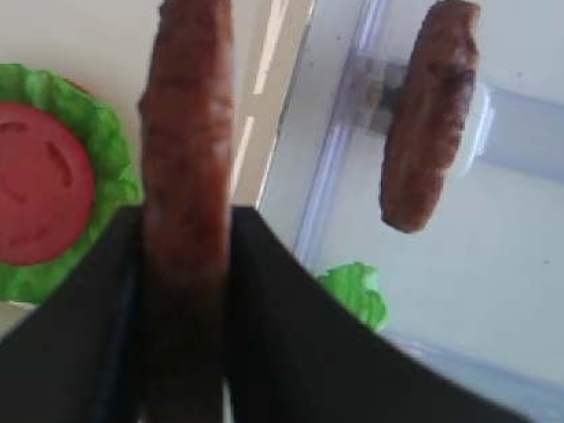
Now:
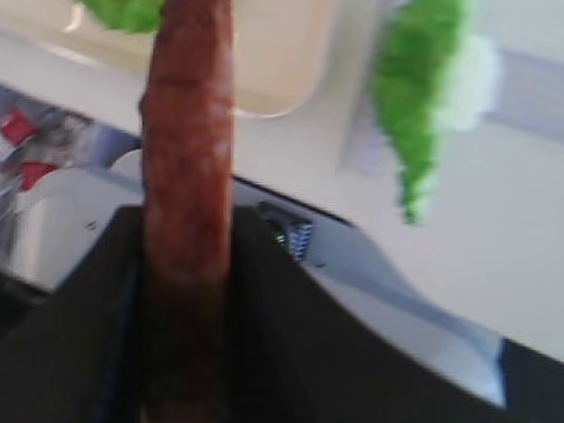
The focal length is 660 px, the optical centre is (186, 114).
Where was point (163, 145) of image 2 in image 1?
moved
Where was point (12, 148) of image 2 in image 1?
out of view
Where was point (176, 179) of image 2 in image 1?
moved
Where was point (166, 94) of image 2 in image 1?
moved
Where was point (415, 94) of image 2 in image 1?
hidden
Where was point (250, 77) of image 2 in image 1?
hidden
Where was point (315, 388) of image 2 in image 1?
on the gripper
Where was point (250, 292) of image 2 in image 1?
on the gripper
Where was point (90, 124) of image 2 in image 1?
out of view
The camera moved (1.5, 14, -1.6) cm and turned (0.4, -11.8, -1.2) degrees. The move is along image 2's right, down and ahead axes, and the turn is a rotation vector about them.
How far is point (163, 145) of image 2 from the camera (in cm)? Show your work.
In image 1: it moved, so can't triangulate
Depth by eye ~ 9.3 cm
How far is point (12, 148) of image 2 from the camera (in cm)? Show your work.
In image 1: out of view, so can't triangulate
Depth by eye ~ 123.6 cm
